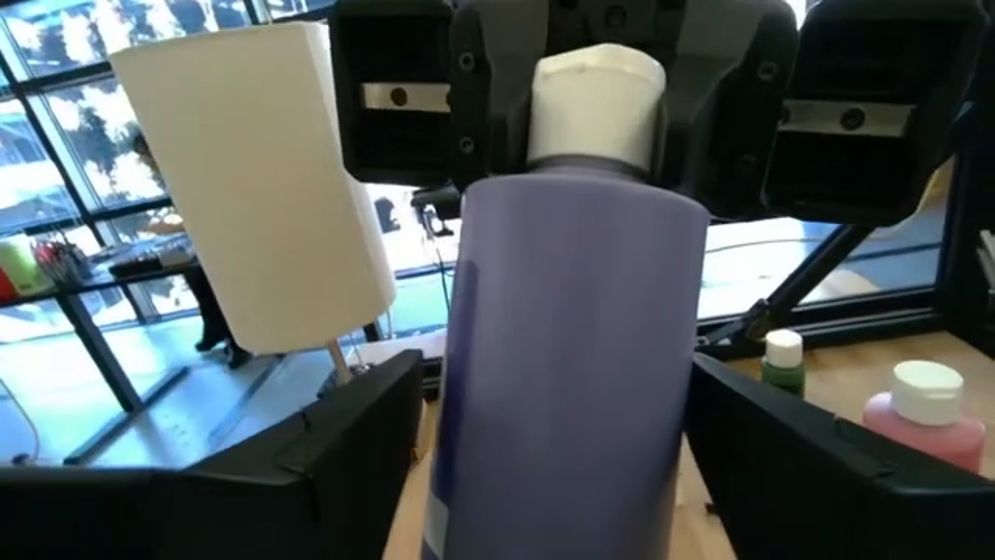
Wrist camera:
hey, could you tell me where the lilac bottle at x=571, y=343 is compared to the gripper's fingertips? i'd like x, y, z in cm, with the camera's axes being x forward, y left, z up.
-2.4, -0.2, 0.9
